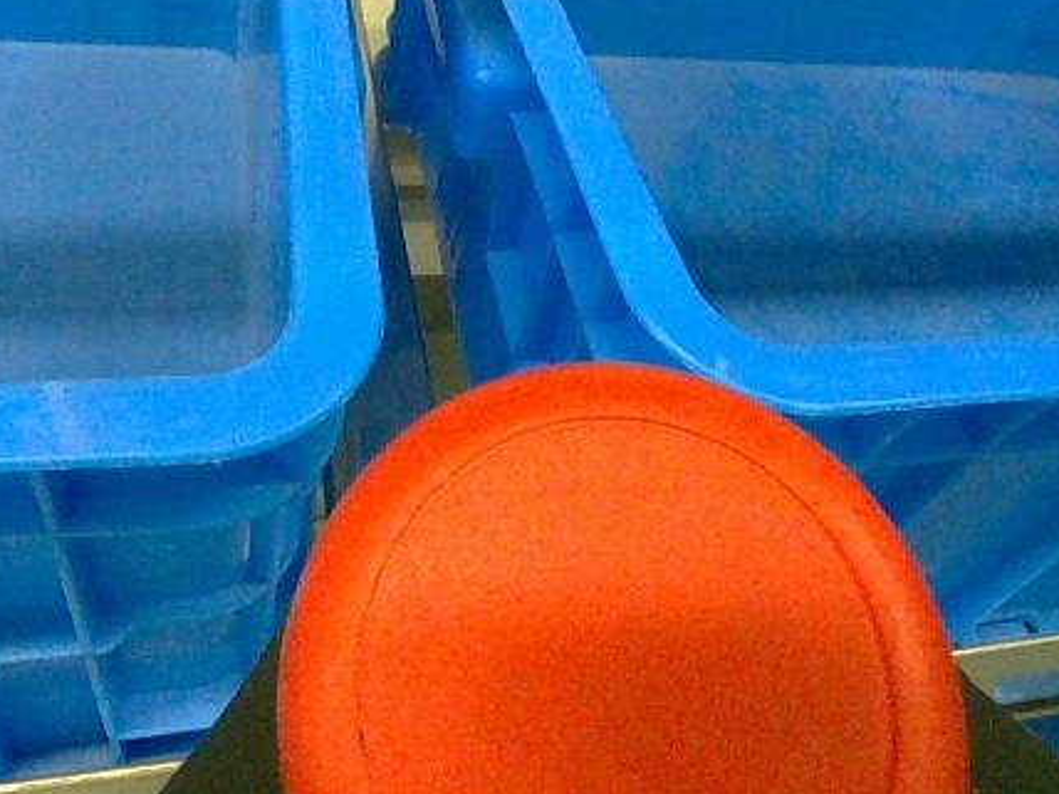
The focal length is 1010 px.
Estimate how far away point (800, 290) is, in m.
0.44
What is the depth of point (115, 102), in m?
0.42
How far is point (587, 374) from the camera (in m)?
0.07
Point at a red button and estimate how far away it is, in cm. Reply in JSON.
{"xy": [624, 609], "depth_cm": 6.3}
